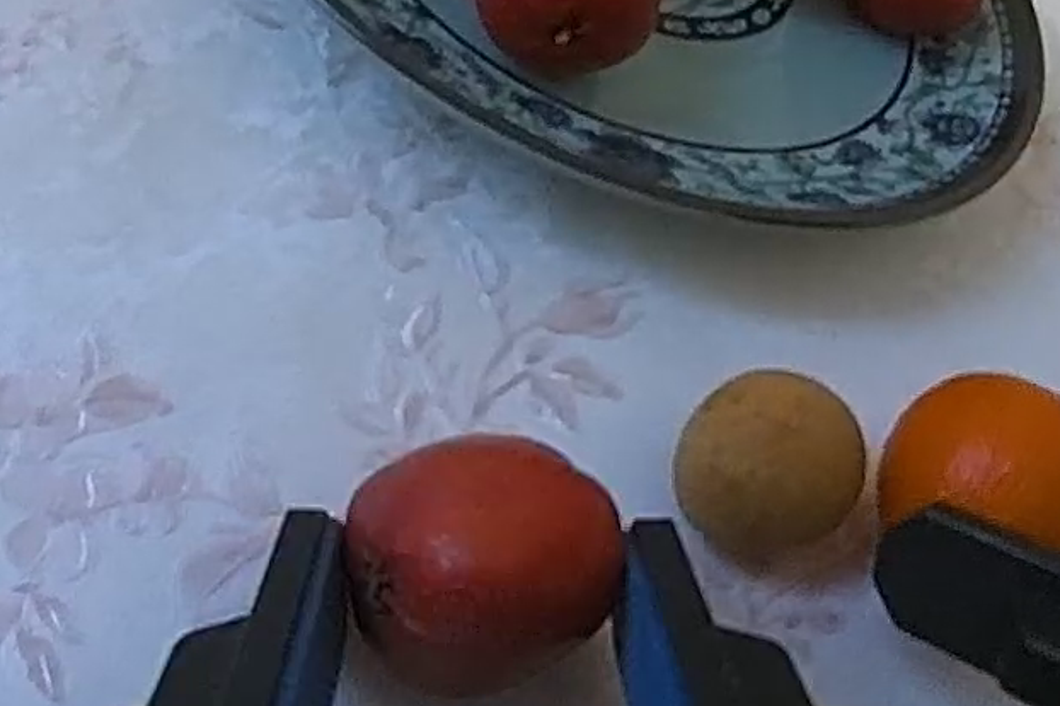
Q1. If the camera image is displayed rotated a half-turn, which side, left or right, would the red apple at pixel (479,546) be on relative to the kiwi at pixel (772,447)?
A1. right

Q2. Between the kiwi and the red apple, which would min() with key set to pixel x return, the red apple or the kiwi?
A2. the red apple

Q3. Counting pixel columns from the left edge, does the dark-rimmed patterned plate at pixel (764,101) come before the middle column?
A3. no

